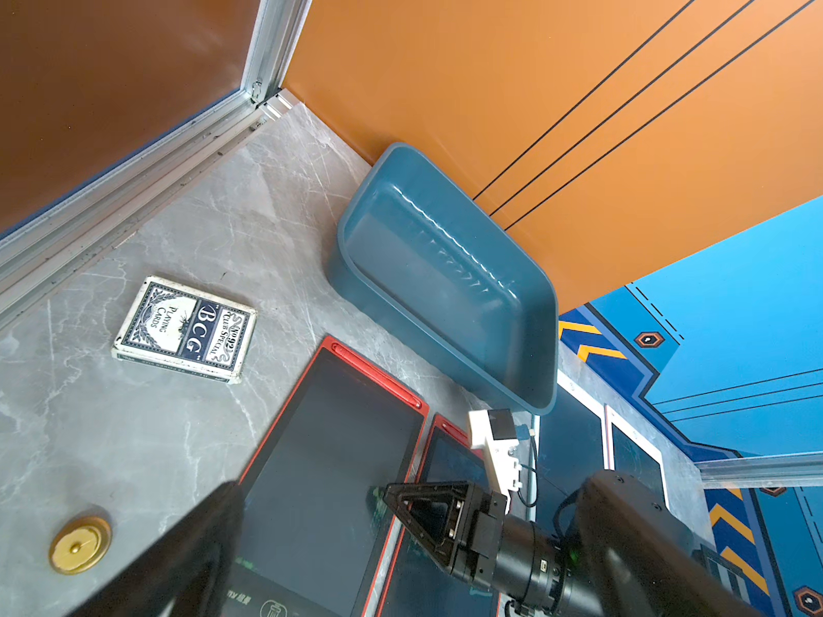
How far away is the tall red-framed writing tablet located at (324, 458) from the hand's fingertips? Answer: about 0.260 metres
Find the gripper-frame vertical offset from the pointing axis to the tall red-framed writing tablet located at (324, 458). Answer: down by 0.182 metres
